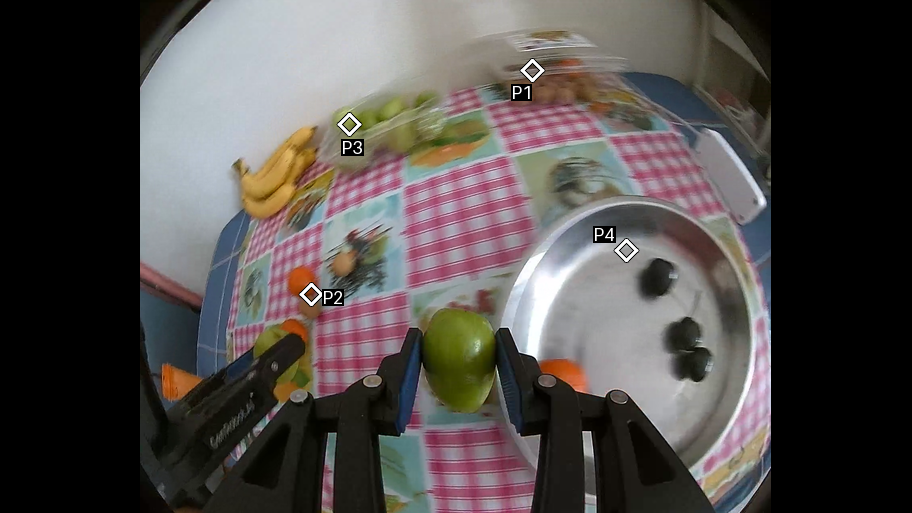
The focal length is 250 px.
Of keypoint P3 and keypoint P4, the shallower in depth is keypoint P4.
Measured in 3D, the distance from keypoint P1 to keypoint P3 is 264 mm.
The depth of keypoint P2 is 253 mm.
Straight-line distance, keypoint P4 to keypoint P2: 329 mm.
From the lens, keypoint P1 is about 210 mm away.
